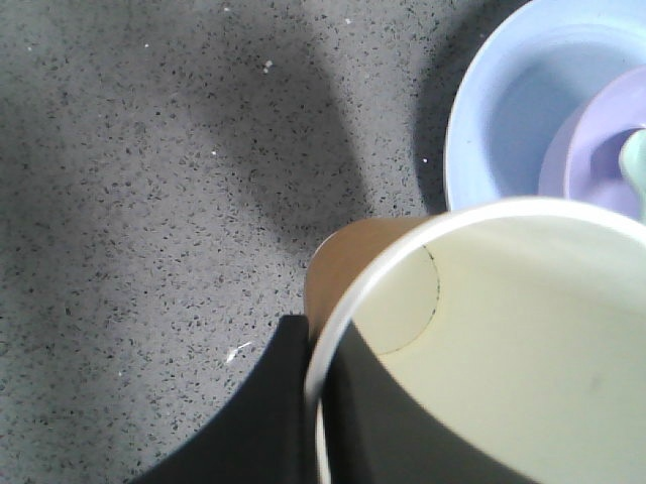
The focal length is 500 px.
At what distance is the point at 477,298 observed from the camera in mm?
175

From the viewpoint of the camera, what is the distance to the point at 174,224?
0.27m

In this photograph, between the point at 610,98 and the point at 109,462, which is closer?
the point at 109,462

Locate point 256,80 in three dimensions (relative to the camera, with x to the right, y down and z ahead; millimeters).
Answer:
(-31, -78, 280)

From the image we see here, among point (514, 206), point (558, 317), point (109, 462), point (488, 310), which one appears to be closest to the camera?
point (514, 206)

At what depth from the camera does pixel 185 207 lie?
0.27 m

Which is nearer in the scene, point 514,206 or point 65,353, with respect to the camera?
point 514,206

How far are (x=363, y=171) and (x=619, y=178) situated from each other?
5.97 inches

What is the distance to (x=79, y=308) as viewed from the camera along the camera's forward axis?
25.5 centimetres

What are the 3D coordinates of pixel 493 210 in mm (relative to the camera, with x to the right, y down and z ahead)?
(32, -2, 88)

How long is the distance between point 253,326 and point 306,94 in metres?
0.13

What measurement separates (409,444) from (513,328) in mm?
100

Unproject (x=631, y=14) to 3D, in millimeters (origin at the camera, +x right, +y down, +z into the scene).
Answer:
(187, -121, 294)

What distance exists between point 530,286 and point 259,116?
179mm

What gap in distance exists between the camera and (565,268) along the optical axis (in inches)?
5.02

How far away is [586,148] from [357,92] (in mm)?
137

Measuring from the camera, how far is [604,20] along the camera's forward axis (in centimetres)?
29.4

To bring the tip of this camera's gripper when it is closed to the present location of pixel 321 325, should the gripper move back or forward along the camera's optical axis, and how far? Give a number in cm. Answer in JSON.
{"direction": "back", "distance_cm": 2.4}

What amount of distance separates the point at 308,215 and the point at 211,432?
21.0cm

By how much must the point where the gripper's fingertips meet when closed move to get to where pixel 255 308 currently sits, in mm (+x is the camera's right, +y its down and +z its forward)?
(-31, 18, 149)

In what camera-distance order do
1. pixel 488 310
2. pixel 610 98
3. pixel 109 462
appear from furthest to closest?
pixel 610 98
pixel 109 462
pixel 488 310

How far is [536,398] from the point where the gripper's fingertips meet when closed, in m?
0.07

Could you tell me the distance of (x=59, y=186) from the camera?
10.19 inches

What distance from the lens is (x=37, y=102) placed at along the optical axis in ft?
0.85

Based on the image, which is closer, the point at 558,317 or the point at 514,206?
the point at 514,206

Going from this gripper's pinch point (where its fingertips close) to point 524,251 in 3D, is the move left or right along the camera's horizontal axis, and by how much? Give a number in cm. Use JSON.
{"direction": "right", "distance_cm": 5.7}

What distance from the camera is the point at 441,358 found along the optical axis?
0.18 m
